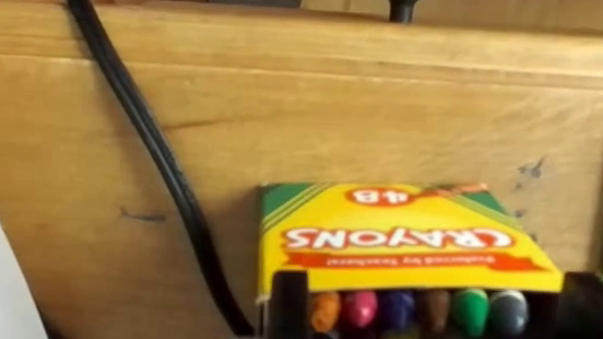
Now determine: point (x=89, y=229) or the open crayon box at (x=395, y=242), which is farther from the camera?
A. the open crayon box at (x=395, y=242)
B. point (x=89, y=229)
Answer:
B.
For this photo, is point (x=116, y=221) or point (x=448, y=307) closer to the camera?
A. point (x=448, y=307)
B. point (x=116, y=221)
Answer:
A.
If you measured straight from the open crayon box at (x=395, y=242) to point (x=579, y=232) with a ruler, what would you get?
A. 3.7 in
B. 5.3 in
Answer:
A.
